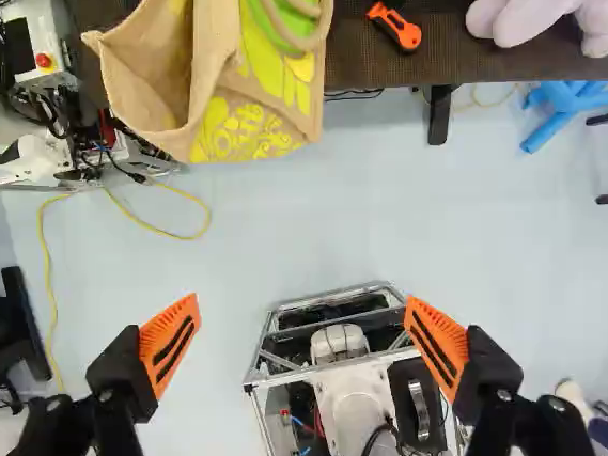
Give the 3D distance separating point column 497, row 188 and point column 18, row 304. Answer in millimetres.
2320 mm
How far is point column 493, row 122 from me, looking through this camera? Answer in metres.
1.119 m
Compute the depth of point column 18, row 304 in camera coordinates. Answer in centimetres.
115.8 cm
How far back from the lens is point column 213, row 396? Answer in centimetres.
123.0 cm
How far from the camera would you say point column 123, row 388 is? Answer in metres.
0.102 m
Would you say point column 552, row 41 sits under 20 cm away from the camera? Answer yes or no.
No
